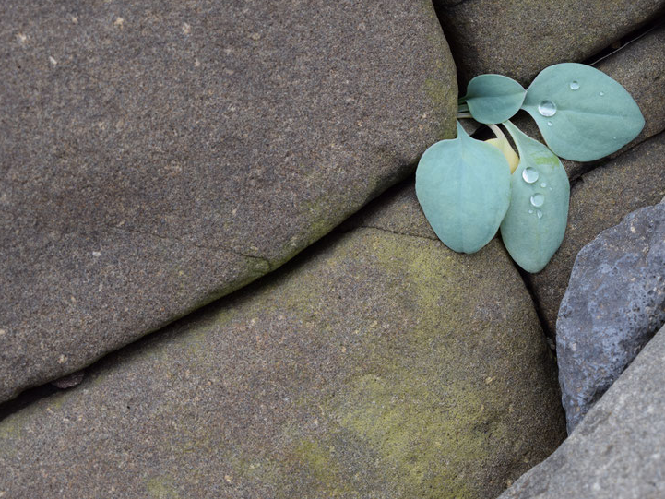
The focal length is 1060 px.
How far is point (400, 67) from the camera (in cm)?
33.8
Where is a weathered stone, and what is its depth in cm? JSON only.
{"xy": [625, 296], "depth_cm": 33.0}
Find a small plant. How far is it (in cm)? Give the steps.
Position in the image: (529, 171)
Endpoints: (437, 235), (611, 78)
Size in the image = sqrt((611 - 437)**2 + (235 - 78)**2) = 234 px
Actual size ~ 7.9 cm
Depth = focal length * actual size / size in the image = 1060 * 7.9 / 234 = 35.8 cm
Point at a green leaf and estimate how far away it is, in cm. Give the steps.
Position in the image: (535, 205)
Endpoints: (533, 271), (535, 140)
Size in the image = sqrt((535 - 533)**2 + (271 - 140)**2) = 131 px
Actual size ~ 4.4 cm
Depth = focal length * actual size / size in the image = 1060 * 4.4 / 131 = 35.6 cm
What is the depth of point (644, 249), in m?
0.333
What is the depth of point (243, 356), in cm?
33.5
